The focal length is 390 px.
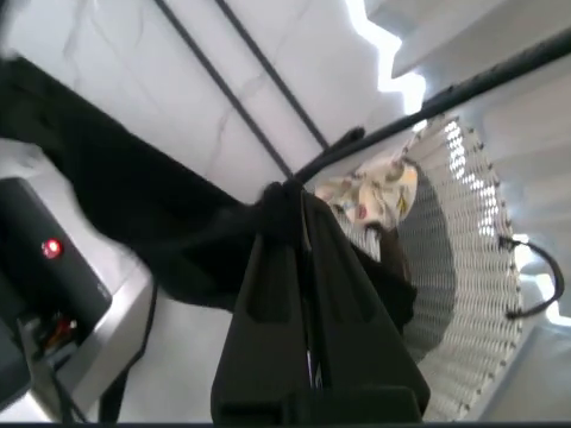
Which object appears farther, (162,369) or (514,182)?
(514,182)

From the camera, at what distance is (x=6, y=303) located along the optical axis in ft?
1.33

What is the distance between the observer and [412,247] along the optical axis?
91.0 cm

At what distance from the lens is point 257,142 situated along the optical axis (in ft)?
3.32

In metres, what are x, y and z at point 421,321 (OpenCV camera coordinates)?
(0.295, 0.234, 0.854)

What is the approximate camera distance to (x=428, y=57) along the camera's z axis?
1.09 meters

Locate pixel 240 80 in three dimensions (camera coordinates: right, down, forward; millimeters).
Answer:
(-119, -355, 1013)

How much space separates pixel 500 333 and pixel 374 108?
28.35 inches

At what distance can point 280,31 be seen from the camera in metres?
1.07

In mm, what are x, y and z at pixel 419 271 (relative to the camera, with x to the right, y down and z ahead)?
(305, 132, 900)

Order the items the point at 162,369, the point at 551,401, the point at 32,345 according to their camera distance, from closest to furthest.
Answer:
1. the point at 32,345
2. the point at 162,369
3. the point at 551,401

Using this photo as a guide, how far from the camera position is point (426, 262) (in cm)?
87.9

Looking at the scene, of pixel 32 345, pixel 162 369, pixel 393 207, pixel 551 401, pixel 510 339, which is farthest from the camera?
pixel 551 401

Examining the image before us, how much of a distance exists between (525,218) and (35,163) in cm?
133.3

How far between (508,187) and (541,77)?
0.39 meters

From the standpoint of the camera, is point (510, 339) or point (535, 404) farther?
point (535, 404)

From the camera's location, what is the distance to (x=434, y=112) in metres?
0.64

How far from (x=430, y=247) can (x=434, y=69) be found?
22.35 inches

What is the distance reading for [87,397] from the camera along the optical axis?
59.0 centimetres

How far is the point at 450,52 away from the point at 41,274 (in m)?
1.10

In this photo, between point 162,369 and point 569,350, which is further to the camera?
point 569,350

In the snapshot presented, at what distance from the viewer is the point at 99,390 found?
0.60m

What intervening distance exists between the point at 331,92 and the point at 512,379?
105.8 centimetres
